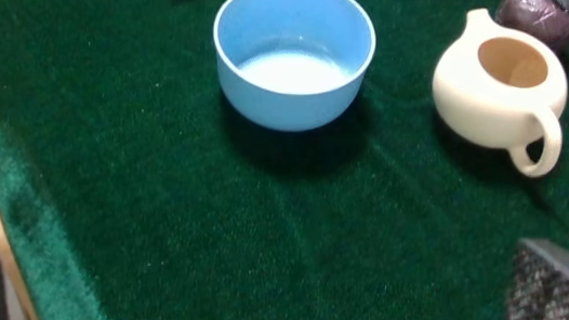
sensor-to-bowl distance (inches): 20.6
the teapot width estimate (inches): 3.5
